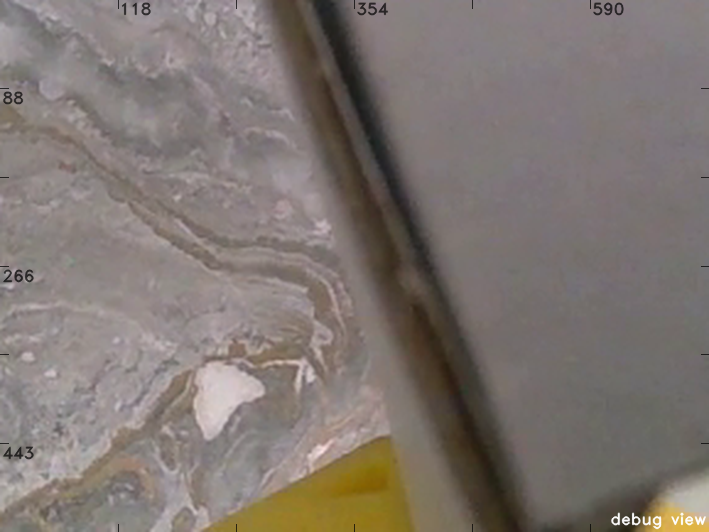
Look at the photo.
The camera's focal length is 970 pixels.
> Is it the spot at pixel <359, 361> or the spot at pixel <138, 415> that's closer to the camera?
spot at pixel <138, 415>
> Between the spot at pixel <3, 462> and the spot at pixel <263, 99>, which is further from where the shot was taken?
spot at pixel <263, 99>
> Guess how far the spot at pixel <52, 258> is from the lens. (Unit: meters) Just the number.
0.237
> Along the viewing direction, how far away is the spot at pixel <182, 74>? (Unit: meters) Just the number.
0.260
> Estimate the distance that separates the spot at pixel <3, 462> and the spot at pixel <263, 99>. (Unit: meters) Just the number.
0.115
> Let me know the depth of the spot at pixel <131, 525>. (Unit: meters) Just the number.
0.249
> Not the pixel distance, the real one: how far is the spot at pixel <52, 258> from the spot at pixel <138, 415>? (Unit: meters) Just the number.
0.045
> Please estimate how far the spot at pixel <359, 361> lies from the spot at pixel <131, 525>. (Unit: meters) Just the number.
0.081
